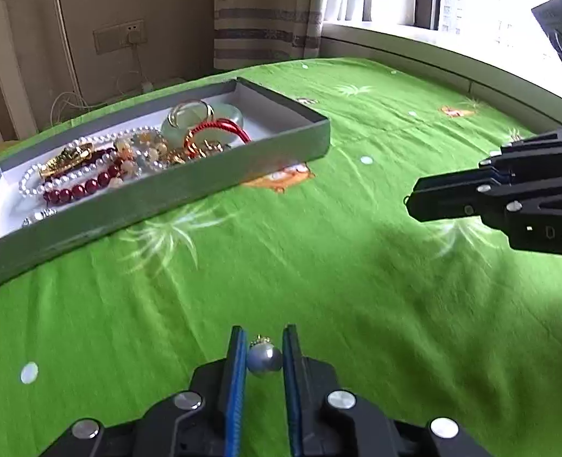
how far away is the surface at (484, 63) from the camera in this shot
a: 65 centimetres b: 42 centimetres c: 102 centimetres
b
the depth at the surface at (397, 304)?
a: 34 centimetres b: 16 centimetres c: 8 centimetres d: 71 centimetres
b
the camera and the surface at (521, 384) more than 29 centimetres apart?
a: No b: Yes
a
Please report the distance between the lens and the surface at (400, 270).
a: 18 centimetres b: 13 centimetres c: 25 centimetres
a
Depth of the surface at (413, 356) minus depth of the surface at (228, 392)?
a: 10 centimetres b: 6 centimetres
b
